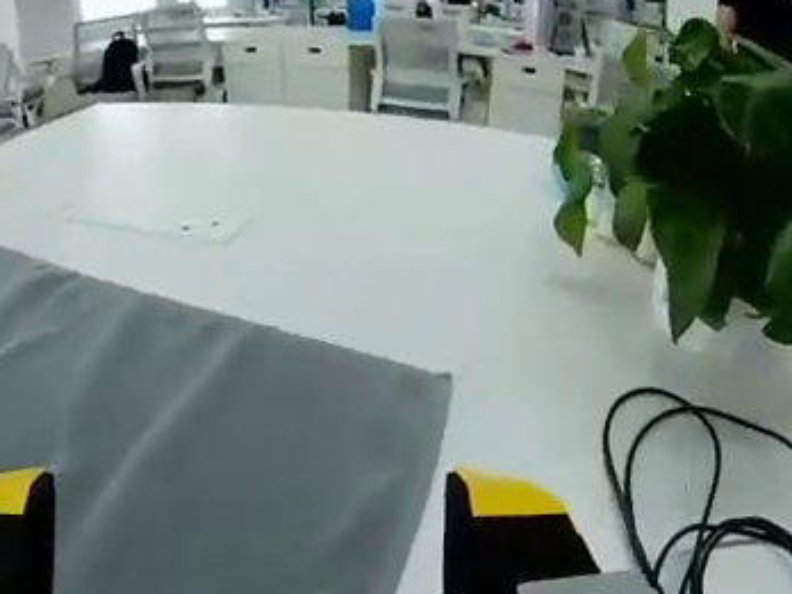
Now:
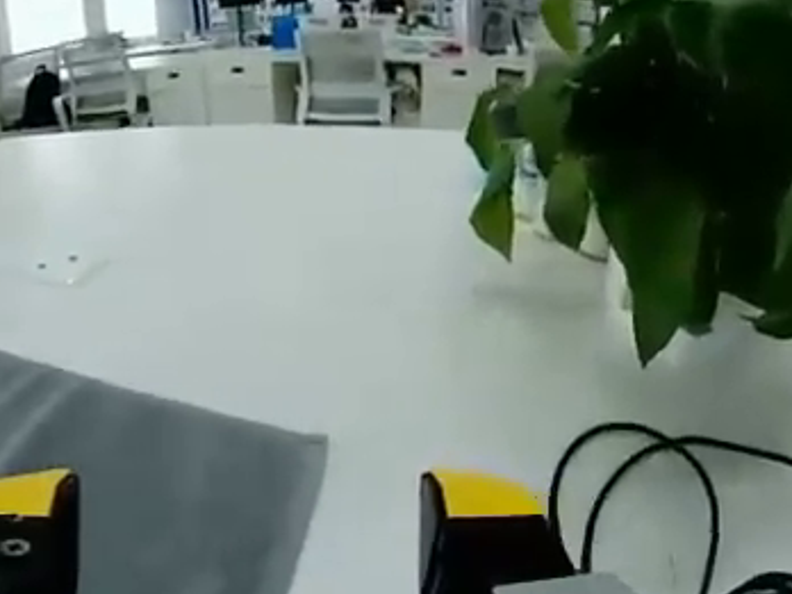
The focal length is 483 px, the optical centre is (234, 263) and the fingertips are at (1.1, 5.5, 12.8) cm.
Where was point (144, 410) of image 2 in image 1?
[308, 350]
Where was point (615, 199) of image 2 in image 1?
[665, 219]
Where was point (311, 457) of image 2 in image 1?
[440, 388]
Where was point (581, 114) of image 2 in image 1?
[646, 151]
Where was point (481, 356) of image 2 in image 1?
[556, 329]
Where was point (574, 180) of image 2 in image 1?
[637, 200]
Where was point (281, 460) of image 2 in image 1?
[416, 390]
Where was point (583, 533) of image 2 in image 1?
[625, 460]
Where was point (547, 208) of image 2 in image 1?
[615, 219]
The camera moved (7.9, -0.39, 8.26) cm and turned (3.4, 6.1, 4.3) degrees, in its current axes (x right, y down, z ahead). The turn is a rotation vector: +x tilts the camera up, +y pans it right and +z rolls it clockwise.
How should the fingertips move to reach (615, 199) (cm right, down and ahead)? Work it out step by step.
Match in image 1: (665, 219)
Lens distortion: too large to triangulate
Estimated depth ≈ 19.6 cm
Right of the camera ≈ 20.3 cm
Down from the camera ≈ -3.4 cm
From the fingertips = (right, down, depth) - fingertips = (20.3, -3.4, 19.6) - (1.1, 5.5, 12.8) = (19.2, -8.9, 6.8) cm
Between the fingers? no
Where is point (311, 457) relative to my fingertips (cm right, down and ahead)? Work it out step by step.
Match in image 1: (440, 388)
Lens distortion: too large to triangulate
Estimated depth ≈ 23.9 cm
Right of the camera ≈ 4.1 cm
Down from the camera ≈ 10.3 cm
From the fingertips = (right, down, depth) - fingertips = (4.1, 10.3, 23.9) - (1.1, 5.5, 12.8) = (3.0, 4.8, 11.1) cm
Between the fingers? no
